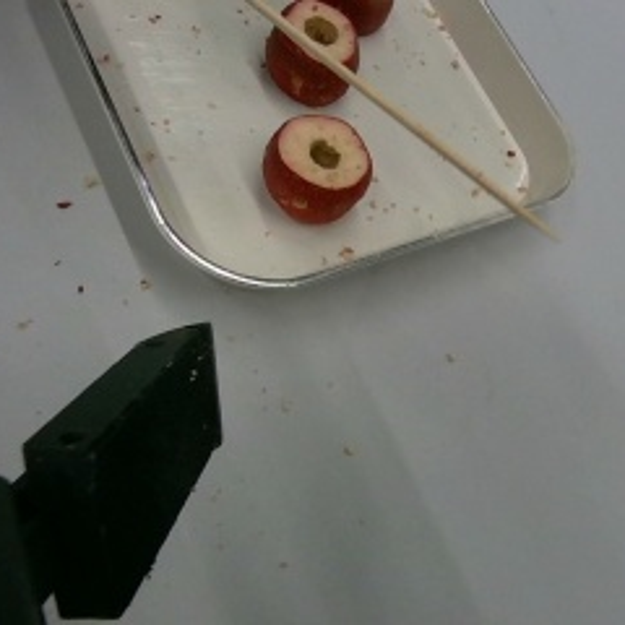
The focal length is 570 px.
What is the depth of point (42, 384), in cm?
13.0
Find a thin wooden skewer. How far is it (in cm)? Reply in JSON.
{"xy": [311, 45], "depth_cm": 17.1}
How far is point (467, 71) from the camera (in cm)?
22.7
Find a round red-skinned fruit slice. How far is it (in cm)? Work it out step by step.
Pixel: (319, 167)
Edge pixels: (264, 169), (371, 169)
Size in pixels = 371 − 264 = 107 px
Real size ≈ 3.0 cm
Depth = focal length × real size ÷ size in pixels = 570 × 3.0 ÷ 107 = 16.0 cm
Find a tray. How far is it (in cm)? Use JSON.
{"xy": [199, 108], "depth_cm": 17.2}
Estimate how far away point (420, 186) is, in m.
0.19
